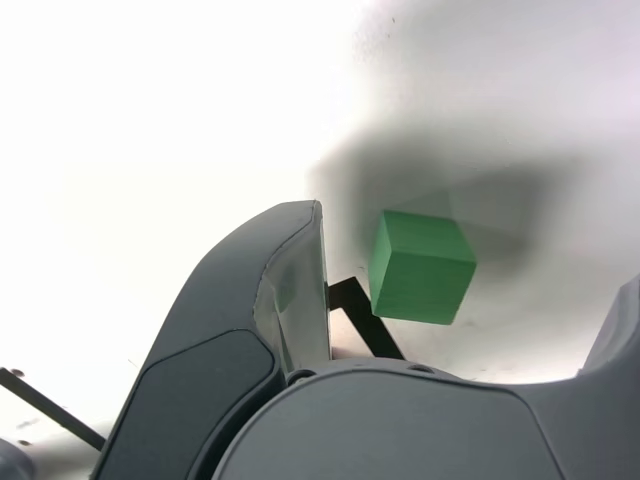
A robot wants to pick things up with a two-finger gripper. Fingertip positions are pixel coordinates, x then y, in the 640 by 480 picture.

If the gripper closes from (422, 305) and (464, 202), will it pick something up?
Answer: Yes

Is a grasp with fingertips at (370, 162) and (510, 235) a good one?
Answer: No

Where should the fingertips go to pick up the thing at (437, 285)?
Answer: [[348, 204], [490, 261]]

